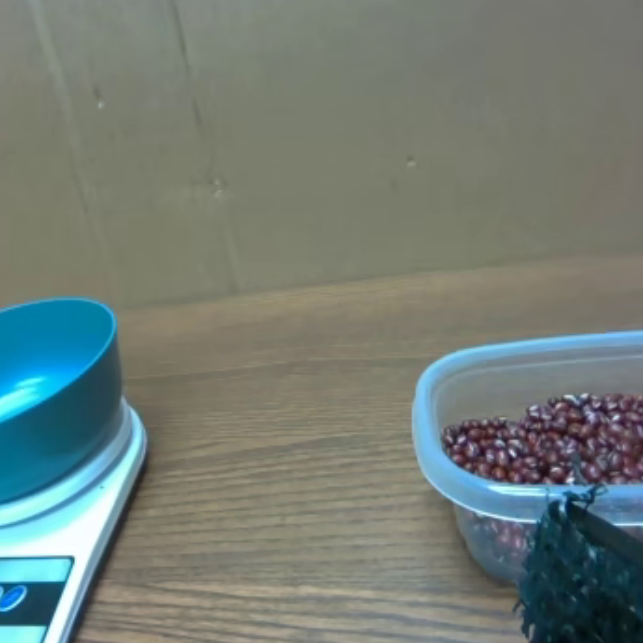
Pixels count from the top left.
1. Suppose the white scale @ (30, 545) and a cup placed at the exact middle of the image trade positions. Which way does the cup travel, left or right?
left
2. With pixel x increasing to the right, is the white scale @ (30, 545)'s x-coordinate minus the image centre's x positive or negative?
negative
